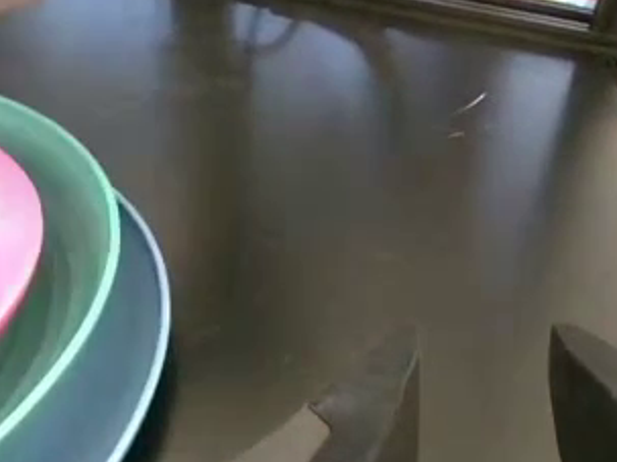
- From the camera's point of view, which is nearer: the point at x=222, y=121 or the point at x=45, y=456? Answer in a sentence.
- The point at x=45, y=456 is in front.
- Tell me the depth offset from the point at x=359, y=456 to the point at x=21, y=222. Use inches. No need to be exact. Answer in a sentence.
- The point at x=21, y=222 sits 8 inches further back.
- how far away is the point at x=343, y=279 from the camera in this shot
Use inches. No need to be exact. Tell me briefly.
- Approximately 11 inches.
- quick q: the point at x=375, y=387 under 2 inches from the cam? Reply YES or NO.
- NO
